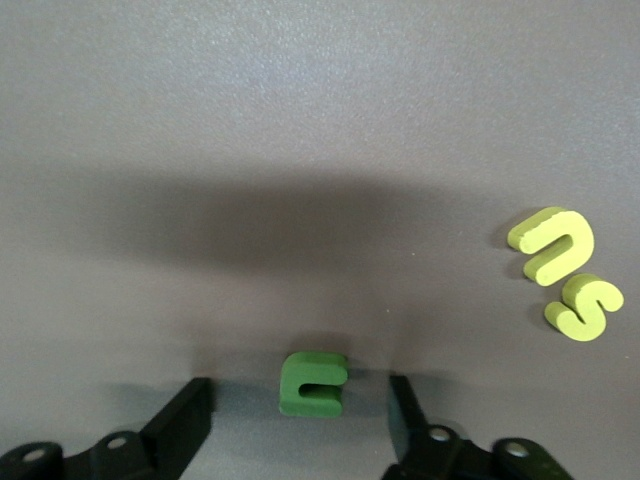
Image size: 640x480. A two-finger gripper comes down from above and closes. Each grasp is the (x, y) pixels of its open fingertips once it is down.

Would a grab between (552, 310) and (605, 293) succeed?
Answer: No

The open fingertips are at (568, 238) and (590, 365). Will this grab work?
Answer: No

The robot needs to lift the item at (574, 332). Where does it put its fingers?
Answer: [[525, 357], [638, 250]]

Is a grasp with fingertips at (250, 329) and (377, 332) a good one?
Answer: No

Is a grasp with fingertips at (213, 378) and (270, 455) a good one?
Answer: No

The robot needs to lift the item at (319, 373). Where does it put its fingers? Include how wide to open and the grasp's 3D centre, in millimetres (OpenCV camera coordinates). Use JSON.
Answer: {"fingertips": [[250, 380], [372, 381]], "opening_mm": 46, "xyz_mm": [-4, 52, 146]}

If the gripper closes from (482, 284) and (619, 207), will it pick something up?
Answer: Yes

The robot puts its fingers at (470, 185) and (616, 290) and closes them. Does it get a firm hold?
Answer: No

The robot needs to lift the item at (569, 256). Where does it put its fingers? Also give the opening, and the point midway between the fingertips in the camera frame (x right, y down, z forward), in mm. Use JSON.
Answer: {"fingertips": [[491, 276], [606, 207]], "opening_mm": 46, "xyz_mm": [80, -1, 137]}

